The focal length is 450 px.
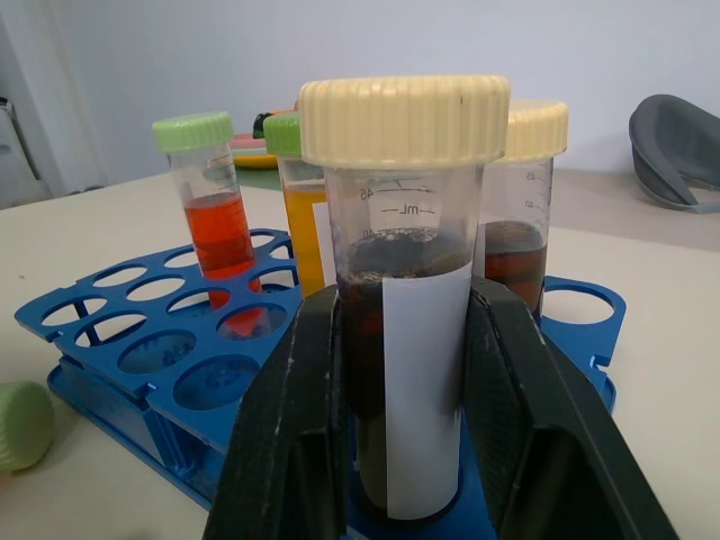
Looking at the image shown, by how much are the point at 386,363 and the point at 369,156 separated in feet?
0.114

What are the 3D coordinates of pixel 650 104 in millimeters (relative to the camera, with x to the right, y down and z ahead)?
(267, -149, 397)

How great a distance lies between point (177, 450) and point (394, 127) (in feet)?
0.433

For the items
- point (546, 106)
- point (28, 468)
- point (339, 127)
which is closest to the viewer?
point (339, 127)

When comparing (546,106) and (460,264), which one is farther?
(546,106)

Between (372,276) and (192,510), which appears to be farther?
(192,510)

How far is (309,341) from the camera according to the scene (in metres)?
0.071

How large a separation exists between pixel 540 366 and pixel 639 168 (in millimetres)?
414

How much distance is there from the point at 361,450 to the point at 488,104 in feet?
0.218

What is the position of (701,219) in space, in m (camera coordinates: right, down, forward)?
(0.259, -0.037, 0.328)

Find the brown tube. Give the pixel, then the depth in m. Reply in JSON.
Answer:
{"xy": [413, 338], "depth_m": 0.075}

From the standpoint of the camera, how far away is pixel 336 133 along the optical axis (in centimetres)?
6.7

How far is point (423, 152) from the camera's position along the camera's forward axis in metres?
0.065

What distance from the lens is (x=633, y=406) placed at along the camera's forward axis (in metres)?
0.163

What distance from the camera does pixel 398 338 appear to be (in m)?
0.075

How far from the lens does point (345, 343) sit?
0.081 metres

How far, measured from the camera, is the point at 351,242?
0.075 metres

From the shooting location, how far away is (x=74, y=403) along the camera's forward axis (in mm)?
196
